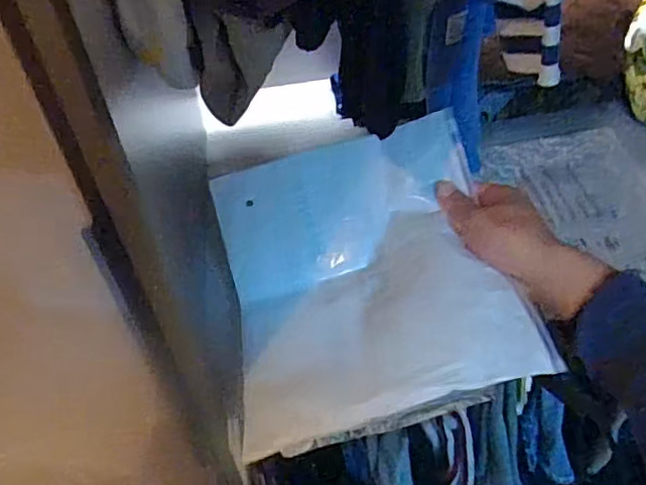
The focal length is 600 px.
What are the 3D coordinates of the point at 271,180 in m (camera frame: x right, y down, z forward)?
(-0.052, -0.062, 0.600)

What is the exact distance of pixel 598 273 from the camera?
43.1 cm

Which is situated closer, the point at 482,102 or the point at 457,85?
the point at 457,85

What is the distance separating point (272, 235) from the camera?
1.923ft

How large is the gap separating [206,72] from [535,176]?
1.433 ft

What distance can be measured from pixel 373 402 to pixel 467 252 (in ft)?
0.503

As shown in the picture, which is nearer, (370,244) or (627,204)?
(370,244)

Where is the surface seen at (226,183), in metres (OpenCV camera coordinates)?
(-0.096, -0.059, 0.597)

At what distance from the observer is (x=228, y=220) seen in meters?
0.588

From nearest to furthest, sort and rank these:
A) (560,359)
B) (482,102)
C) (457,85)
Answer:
1. (560,359)
2. (457,85)
3. (482,102)

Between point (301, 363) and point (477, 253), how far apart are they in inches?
6.82

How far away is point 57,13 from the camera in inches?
10.81

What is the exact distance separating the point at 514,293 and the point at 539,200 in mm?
277

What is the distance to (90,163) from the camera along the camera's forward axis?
31.8 cm

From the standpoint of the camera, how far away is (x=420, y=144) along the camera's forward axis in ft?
1.891

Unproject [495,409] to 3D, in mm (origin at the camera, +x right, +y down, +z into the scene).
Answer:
(255, 248, 888)

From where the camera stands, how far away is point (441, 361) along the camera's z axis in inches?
17.65

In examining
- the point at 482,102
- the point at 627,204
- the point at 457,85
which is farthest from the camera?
the point at 482,102

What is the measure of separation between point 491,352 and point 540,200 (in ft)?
1.079

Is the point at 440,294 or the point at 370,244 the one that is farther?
the point at 370,244

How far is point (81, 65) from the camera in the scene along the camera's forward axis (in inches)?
11.64

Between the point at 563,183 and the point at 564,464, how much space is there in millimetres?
541

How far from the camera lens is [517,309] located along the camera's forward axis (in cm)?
45.1
